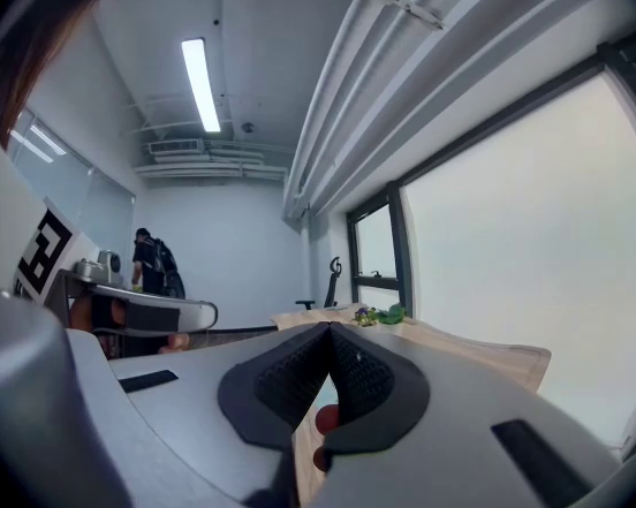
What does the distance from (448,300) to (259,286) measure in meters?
2.71

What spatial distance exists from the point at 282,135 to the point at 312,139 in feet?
6.19

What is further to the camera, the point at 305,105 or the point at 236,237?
the point at 236,237

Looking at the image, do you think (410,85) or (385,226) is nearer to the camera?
(410,85)

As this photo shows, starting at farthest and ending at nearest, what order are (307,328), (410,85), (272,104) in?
(272,104) > (410,85) > (307,328)

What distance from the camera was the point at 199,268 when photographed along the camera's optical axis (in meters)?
2.70

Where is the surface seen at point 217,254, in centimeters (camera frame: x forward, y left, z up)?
(280.1, 174.0, -2.0)

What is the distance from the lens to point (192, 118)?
6.111ft

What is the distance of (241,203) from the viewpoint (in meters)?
2.98

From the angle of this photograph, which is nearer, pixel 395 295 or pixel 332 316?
pixel 332 316

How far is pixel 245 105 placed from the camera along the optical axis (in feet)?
6.01

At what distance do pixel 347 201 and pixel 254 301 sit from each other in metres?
2.25

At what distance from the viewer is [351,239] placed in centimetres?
225.0

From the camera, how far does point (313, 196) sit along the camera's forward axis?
2207 millimetres

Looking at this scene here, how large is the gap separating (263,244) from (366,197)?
2002 millimetres

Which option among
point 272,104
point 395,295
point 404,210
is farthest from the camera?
point 272,104

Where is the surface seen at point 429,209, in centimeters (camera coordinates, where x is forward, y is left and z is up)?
(110.5, -81.6, 32.2)

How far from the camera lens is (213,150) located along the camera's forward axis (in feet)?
7.92

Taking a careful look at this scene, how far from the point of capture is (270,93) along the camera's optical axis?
5.551ft

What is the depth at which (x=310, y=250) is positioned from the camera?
286.4cm

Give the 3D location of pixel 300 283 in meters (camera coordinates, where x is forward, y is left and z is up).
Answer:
(3.093, 0.319, -0.537)

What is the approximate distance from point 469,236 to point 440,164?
0.54 meters

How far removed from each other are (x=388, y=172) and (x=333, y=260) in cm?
106.5
